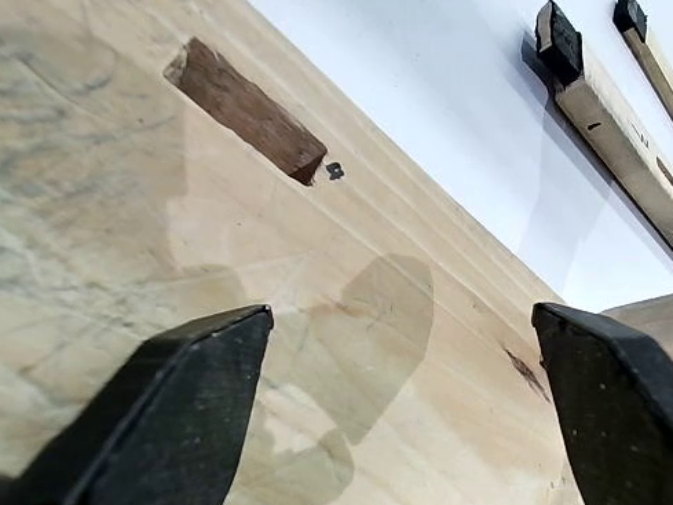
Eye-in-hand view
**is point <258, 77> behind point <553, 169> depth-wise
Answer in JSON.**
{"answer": false}

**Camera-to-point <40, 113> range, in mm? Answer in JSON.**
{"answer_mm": 98}

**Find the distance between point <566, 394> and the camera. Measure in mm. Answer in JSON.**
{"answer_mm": 78}

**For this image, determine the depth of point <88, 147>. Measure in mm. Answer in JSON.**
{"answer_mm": 101}

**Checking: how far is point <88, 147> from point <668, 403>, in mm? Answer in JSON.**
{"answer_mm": 118}

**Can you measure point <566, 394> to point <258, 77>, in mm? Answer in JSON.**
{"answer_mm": 112}

